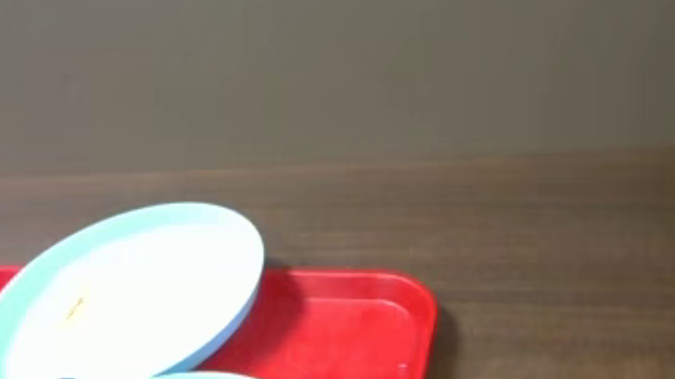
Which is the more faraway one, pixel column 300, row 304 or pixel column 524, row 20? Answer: Pixel column 524, row 20.
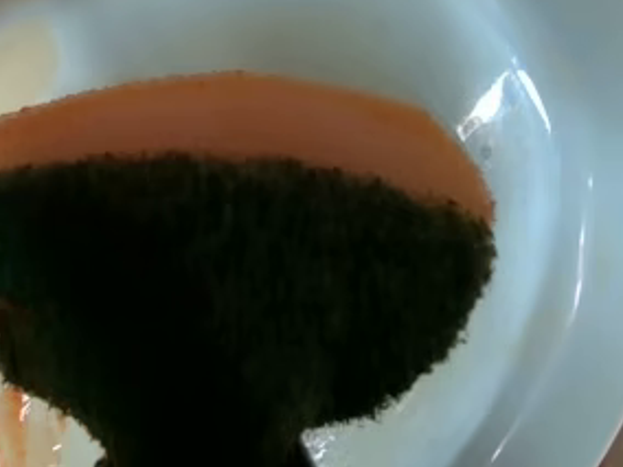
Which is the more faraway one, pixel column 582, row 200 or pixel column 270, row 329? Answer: Pixel column 582, row 200.
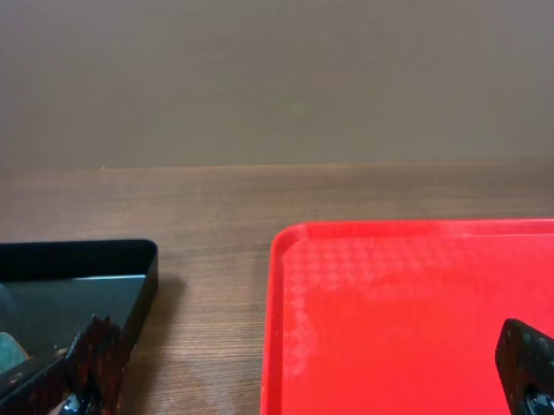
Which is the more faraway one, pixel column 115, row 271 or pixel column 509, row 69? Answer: Pixel column 509, row 69.
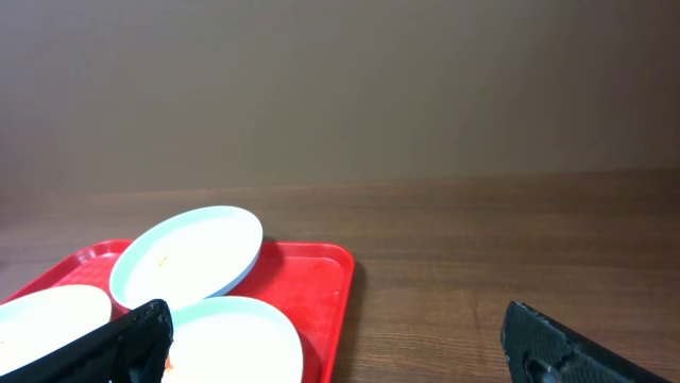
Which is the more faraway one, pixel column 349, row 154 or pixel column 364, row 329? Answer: Pixel column 349, row 154.
